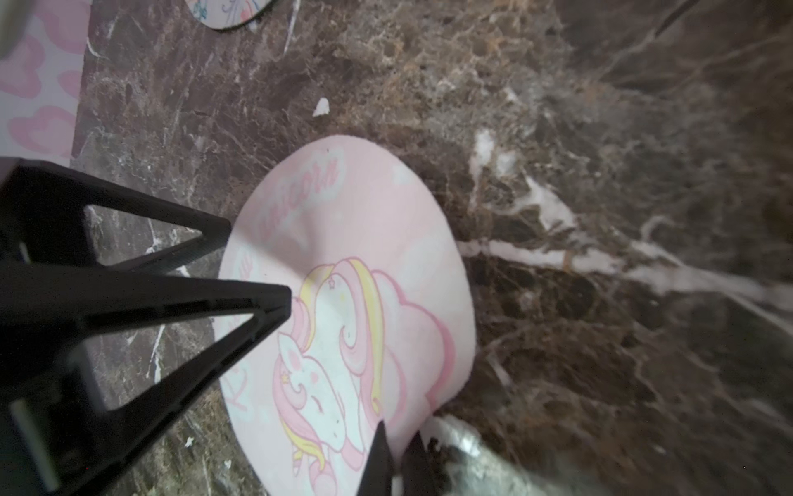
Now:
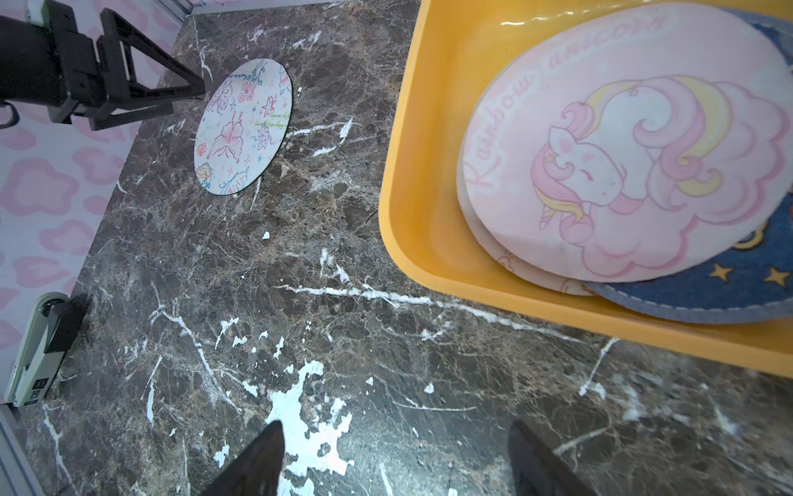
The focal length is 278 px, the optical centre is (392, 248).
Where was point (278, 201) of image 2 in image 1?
[348, 18]
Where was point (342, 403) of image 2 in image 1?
out of view
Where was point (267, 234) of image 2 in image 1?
[323, 105]
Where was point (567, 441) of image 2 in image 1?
out of view
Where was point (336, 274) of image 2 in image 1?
[525, 205]
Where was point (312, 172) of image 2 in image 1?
out of view
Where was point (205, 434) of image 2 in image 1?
[233, 466]
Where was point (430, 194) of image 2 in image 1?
out of view
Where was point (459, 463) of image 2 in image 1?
out of view
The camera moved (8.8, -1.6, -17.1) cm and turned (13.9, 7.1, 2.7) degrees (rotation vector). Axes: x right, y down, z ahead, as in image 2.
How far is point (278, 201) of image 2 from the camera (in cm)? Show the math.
Match in image 1: (348, 18)
Lens distortion: small, but non-square pixels can throw off triangulation
Estimated depth: about 32.0 cm
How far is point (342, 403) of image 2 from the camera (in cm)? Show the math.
Match in image 1: out of view, so can't triangulate
Estimated depth: about 24.5 cm
